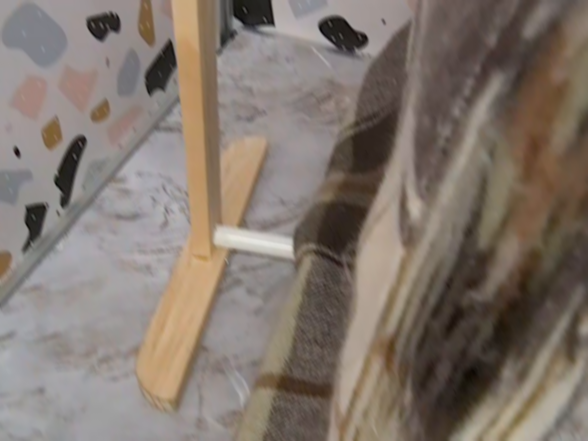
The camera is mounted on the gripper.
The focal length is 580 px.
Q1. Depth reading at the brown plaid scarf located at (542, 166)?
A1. About 86 mm.

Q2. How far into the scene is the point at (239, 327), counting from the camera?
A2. About 335 mm.

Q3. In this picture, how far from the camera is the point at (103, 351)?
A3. About 319 mm.

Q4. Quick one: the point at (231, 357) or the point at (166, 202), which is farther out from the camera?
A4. The point at (166, 202).

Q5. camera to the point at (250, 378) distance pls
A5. About 311 mm.

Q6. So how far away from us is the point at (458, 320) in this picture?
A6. About 105 mm.

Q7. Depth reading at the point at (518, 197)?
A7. About 89 mm.

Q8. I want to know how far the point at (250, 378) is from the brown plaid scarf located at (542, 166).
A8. About 250 mm.

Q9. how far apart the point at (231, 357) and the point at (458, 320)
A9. About 232 mm.

